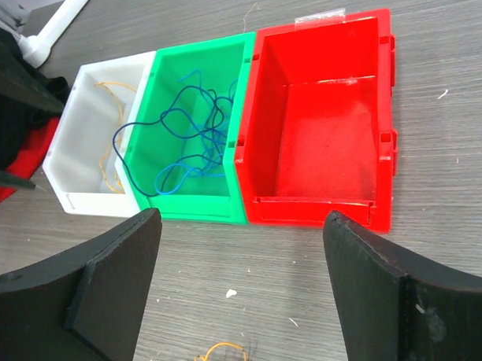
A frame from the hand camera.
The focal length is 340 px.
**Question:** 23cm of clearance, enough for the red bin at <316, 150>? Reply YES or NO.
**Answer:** YES

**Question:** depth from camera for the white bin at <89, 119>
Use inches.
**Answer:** 16.9in

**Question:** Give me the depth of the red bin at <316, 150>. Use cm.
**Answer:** 34.3cm

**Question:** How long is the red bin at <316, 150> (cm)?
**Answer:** 17.8cm

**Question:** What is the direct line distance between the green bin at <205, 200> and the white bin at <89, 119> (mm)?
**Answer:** 214mm

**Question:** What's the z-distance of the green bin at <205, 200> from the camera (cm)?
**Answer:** 32.1cm

